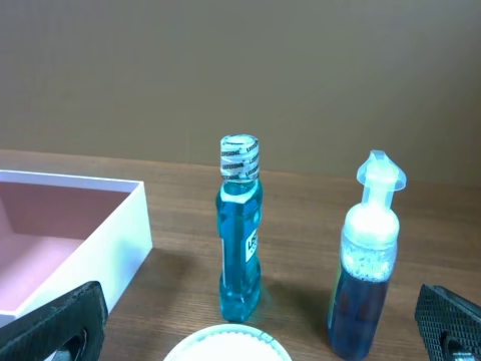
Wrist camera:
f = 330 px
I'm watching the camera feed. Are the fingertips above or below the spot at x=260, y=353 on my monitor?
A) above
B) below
A)
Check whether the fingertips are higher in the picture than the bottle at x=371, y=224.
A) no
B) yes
A)
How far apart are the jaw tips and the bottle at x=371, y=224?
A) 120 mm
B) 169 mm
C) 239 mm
B)
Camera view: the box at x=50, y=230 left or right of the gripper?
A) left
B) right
A)
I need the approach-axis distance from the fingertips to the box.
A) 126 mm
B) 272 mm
B)
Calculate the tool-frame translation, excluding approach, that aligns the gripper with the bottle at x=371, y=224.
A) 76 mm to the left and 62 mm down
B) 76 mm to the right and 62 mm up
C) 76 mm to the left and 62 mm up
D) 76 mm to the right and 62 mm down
D)
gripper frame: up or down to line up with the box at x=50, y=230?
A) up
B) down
B)
